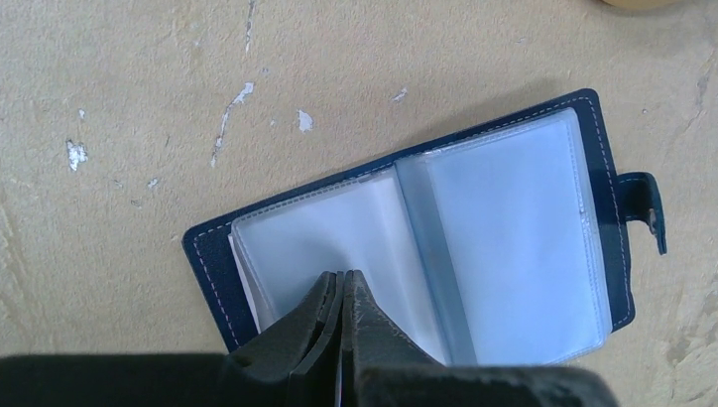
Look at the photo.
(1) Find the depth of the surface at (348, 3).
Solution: Looks like 14.8 cm.
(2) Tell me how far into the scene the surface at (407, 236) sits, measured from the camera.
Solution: About 16.1 cm from the camera.
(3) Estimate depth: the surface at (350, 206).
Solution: Somewhere near 15.4 cm.
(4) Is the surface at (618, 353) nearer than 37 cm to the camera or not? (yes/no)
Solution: yes
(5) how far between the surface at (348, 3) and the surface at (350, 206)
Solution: Close to 7.1 cm.
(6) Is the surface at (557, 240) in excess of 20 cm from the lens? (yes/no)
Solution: no
